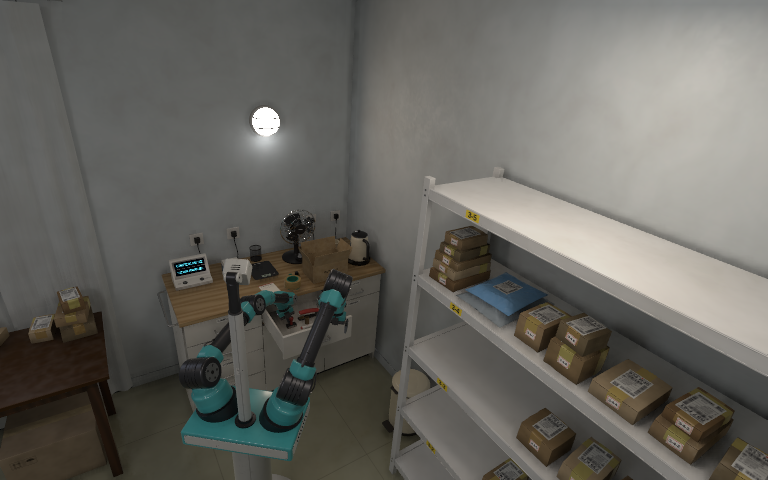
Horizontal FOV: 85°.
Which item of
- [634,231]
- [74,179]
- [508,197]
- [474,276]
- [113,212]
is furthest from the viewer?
[113,212]

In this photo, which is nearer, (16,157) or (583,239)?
(583,239)

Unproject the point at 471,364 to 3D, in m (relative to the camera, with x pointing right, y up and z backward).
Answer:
(0.424, -0.603, -2.042)

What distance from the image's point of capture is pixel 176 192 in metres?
2.638

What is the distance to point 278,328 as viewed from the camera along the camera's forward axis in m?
2.474

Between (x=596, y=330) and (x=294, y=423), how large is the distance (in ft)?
4.169

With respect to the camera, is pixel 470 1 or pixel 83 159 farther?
pixel 83 159

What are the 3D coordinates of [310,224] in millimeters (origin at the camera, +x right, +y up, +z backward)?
(-522, 110, -2994)

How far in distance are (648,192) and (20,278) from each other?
3.063 meters

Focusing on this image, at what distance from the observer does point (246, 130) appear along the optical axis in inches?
107.17

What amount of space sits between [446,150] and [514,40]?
2.138ft

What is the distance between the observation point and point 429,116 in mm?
2379

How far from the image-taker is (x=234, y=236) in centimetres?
293.4

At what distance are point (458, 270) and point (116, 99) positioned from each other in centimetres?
203.0

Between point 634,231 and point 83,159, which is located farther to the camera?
point 83,159

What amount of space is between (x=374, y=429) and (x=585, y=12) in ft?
8.516

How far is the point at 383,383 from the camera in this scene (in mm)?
3213

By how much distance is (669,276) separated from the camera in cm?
120.5

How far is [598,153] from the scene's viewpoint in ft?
5.292

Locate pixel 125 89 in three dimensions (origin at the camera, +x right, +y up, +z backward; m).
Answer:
(-1.398, 0.814, -2.281)

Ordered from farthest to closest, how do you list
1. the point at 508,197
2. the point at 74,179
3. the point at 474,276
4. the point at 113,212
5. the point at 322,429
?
the point at 322,429 → the point at 113,212 → the point at 74,179 → the point at 474,276 → the point at 508,197

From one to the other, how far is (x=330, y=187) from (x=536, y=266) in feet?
5.865

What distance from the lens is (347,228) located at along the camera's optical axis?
3.473 m
